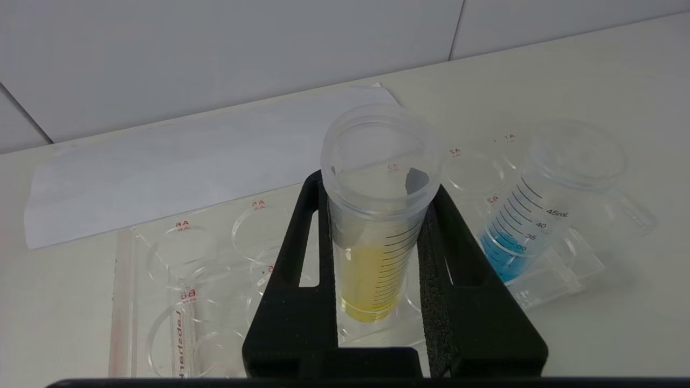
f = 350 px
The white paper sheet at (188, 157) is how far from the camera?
~28.8 cm.
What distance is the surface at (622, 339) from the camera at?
~20.1 cm.
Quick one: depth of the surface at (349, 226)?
~10.6 cm.
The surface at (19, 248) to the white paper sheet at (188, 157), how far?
~12.7 cm.
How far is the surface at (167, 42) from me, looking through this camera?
~27.8 cm.
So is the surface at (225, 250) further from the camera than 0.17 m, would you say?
Yes.
